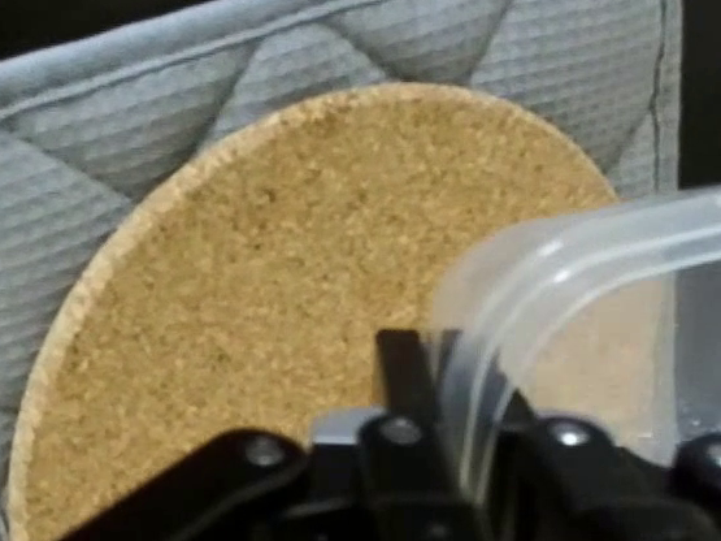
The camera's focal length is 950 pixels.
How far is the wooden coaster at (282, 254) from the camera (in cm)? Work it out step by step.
Real size ≈ 14.2 cm
Edges: (8, 502), (503, 101)
Apparent size = √((503 - 8)² + (502 - 101)²) = 637 px
Depth = focal length · real size / apparent size = 950 · 14.2 / 637 = 21.2 cm
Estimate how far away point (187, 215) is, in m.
0.196
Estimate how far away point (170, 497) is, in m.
0.112
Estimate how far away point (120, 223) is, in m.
0.202
